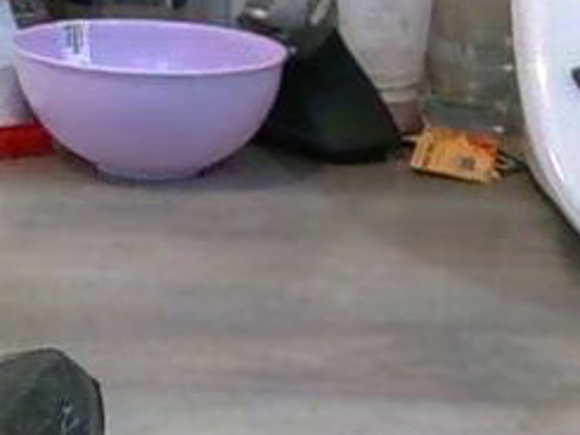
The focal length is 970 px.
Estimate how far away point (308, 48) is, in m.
0.543
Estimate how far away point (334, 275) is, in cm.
40.9
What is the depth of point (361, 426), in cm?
30.1
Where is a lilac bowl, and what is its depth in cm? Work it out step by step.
Position in the image: (155, 100)
Edge pixels: (29, 99), (273, 99)
Span in pixels = 273 - 29 = 244 px
Actual span ~ 12.2 cm
Depth = focal length * actual span / span in pixels = 970 * 12.2 / 244 = 48.5 cm
